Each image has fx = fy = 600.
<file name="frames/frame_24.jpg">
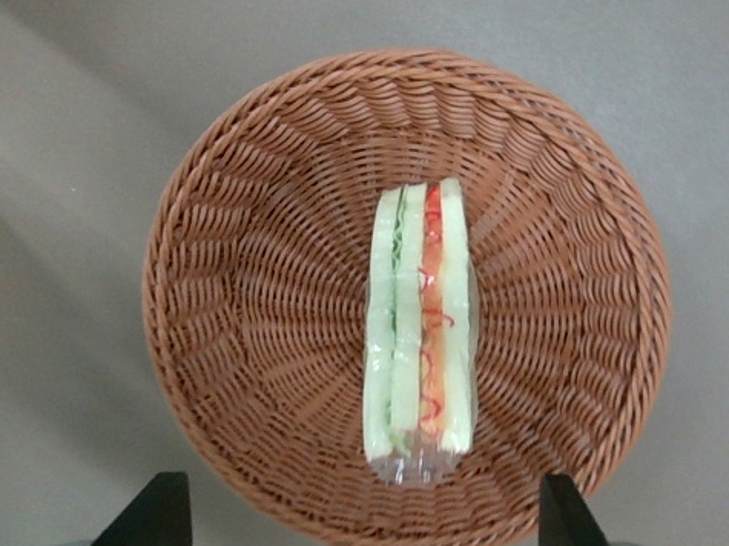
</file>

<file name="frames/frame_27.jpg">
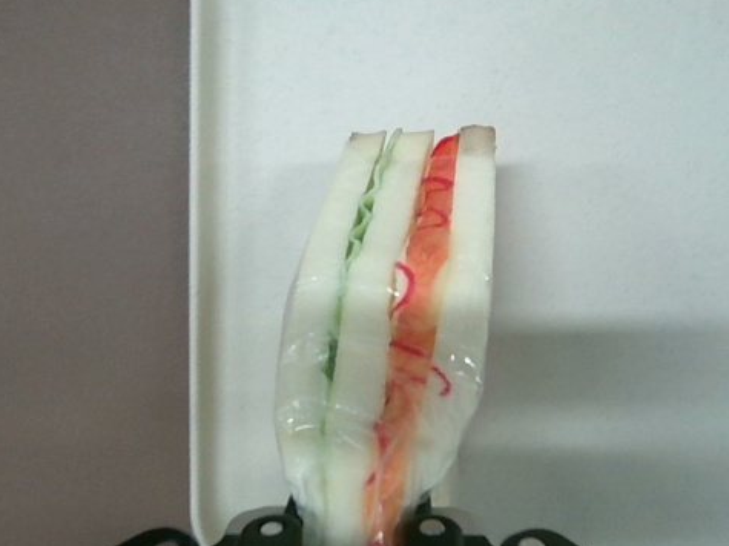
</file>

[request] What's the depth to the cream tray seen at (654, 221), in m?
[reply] 0.213 metres
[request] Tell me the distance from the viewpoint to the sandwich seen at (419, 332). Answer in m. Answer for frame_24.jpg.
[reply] 0.281 metres
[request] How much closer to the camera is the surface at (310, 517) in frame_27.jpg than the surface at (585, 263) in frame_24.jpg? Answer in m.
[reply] 0.209 metres
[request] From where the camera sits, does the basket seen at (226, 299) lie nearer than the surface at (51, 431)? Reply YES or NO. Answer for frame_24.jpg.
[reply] YES
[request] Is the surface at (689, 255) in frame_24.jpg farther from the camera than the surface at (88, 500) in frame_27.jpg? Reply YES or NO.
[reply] YES
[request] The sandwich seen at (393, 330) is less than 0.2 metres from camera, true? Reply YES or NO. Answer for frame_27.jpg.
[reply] YES
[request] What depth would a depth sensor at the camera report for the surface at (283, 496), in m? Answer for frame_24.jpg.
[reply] 0.371 metres
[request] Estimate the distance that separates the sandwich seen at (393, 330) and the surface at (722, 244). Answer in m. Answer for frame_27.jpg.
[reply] 0.151 metres
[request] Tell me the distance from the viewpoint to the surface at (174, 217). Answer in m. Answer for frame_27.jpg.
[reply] 0.240 metres
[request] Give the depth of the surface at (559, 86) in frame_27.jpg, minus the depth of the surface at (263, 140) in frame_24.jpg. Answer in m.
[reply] -0.120 metres
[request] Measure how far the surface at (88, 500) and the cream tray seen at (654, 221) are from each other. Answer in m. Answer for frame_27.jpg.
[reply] 0.255 metres
